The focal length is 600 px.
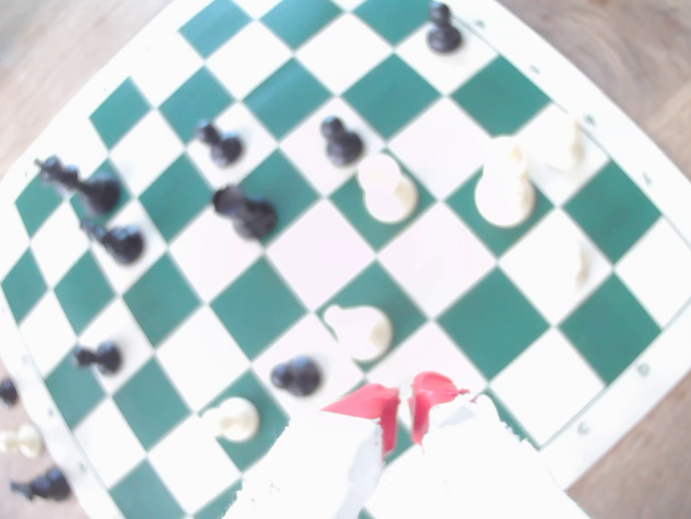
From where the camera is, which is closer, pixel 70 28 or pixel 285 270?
pixel 285 270

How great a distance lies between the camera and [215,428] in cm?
22.9

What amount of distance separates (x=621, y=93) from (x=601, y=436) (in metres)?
0.160

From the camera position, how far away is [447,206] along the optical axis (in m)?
0.255

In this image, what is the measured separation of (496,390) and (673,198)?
0.397ft

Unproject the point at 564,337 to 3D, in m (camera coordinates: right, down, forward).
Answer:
(0.092, 0.033, 0.235)

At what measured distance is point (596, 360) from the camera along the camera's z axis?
0.230 m

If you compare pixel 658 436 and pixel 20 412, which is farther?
pixel 20 412

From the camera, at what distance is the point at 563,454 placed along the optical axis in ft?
0.744

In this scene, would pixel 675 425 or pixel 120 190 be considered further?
pixel 120 190

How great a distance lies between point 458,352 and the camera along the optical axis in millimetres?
244

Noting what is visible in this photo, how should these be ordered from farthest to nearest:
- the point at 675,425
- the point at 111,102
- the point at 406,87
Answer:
the point at 111,102 → the point at 406,87 → the point at 675,425

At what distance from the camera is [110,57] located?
0.312 metres

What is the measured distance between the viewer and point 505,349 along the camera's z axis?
0.240 metres

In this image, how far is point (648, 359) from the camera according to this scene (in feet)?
0.738

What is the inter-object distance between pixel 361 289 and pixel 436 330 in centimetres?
3.7

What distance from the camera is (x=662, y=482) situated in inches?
8.43

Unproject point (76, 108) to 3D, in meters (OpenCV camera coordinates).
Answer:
(-0.161, -0.091, 0.308)

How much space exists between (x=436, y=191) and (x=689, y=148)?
0.129 m

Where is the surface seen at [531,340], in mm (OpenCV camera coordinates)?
(78, 34, 238)

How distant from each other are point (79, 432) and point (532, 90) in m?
0.287

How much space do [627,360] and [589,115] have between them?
113 millimetres

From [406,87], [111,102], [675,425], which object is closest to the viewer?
[675,425]
